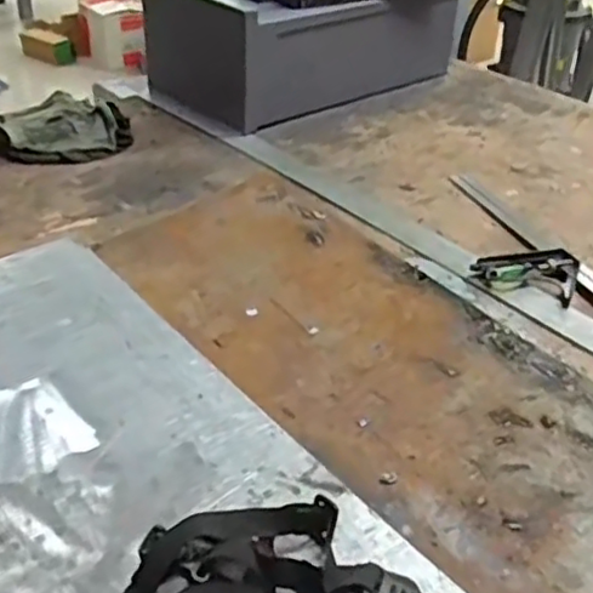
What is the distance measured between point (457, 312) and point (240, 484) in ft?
0.752

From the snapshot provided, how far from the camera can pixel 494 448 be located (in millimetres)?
478

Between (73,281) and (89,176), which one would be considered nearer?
(73,281)

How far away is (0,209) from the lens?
74.7 cm

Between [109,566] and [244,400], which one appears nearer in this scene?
[109,566]

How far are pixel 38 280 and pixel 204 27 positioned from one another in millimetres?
445

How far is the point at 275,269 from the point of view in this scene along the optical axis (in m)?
0.623

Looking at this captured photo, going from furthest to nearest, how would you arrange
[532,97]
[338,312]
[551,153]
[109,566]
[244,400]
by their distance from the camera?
[532,97]
[551,153]
[338,312]
[244,400]
[109,566]

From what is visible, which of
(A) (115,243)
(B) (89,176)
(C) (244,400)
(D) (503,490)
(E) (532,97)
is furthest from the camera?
(E) (532,97)

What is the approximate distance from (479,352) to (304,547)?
212 mm

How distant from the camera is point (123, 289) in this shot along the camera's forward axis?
59.2 centimetres

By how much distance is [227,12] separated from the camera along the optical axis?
868mm

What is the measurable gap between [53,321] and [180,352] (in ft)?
0.332

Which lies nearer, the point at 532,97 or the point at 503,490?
the point at 503,490

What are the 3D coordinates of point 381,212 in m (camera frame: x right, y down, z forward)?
(0.087, -0.086, 0.765)

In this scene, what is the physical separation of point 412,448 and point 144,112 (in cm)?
66.2

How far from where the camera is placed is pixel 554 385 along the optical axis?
20.48 inches

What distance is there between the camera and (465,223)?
2.468ft

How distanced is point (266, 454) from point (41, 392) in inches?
6.01

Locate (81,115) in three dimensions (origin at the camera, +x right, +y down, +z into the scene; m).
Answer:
(-0.260, -0.220, 0.919)

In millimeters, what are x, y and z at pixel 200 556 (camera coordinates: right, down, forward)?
(-47, 129, 375)

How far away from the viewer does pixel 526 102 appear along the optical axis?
1066 mm

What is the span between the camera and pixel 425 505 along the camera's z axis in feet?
1.447
